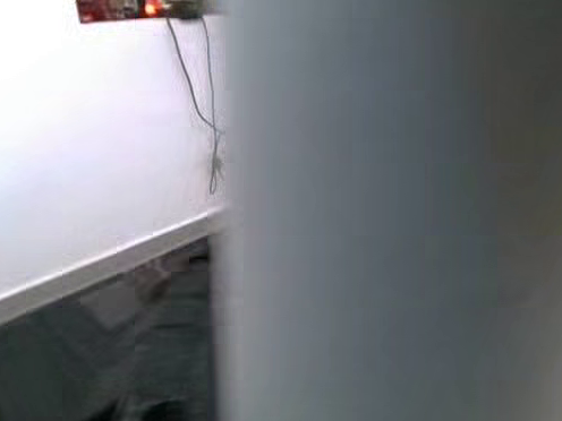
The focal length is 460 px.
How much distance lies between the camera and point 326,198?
0.05 metres

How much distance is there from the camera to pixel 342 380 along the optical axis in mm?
55

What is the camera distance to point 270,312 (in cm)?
5.4

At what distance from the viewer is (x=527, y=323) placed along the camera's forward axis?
0.167 ft

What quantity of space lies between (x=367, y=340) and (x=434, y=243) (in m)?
0.01

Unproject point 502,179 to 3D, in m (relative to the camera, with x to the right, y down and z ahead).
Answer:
(0.022, -0.003, 0.044)

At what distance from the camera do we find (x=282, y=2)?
0.04 metres

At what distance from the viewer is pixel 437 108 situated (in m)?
0.04

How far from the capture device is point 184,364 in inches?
2.63

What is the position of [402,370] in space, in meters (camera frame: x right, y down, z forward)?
(0.014, 0.019, 0.053)

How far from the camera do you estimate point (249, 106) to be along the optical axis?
0.153 ft

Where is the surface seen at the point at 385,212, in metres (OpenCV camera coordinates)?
(0.011, 0.000, 0.046)

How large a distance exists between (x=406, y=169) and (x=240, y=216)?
0.02m

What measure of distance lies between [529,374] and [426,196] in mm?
27

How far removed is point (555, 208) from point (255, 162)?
31 millimetres

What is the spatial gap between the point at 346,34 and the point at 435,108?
0.035 ft

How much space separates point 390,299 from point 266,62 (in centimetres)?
2.8

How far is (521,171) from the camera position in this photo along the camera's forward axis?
0.144 feet
